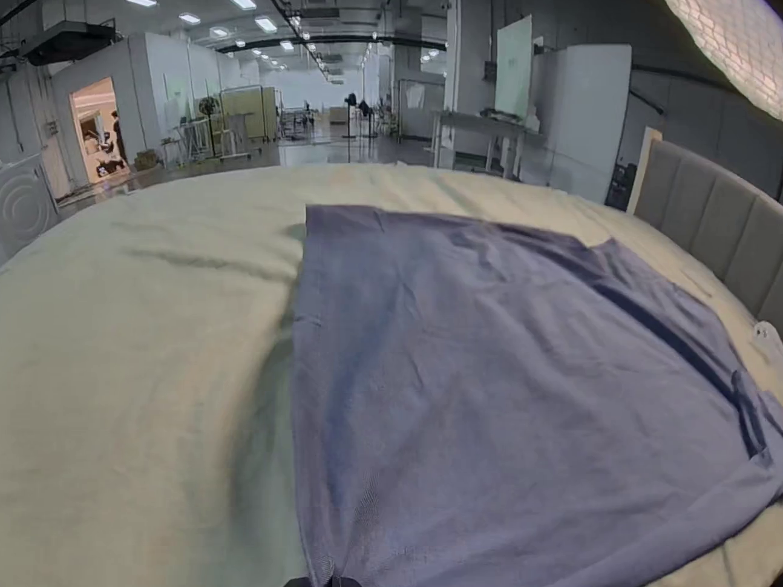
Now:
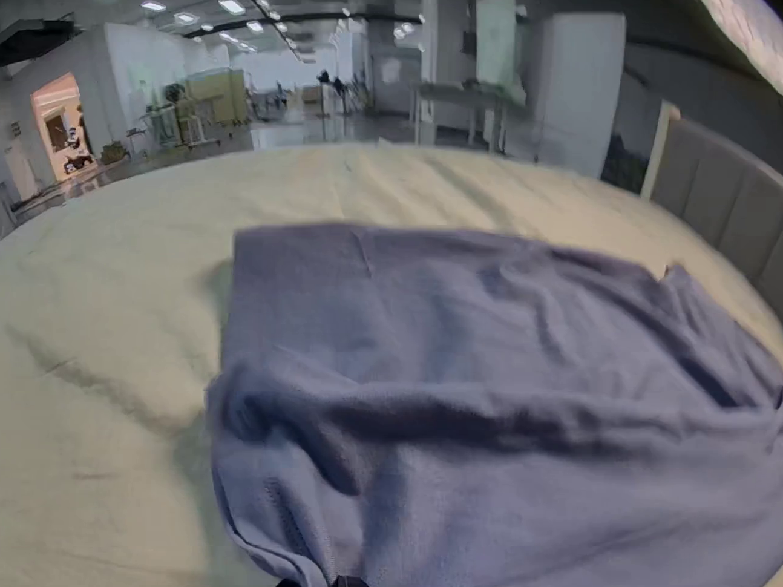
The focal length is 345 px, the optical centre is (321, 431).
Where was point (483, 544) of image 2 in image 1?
[451, 317]
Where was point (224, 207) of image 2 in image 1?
[290, 199]
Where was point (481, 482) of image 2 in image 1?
[449, 301]
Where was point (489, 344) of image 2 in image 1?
[457, 262]
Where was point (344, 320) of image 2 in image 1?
[380, 246]
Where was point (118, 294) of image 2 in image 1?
[230, 237]
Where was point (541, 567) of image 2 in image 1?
[483, 330]
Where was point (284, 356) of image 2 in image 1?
[351, 254]
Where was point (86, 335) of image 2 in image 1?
[215, 252]
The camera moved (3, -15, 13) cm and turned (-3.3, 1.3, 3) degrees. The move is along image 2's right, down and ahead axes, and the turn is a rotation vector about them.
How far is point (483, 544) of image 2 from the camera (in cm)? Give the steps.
Match in image 1: (451, 317)
Lens distortion: too large to triangulate
Depth by eye ~ 11.5 cm
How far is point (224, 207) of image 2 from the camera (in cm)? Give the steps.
Match in image 1: (290, 199)
Lens distortion: too large to triangulate
Depth by eye ~ 34.4 cm
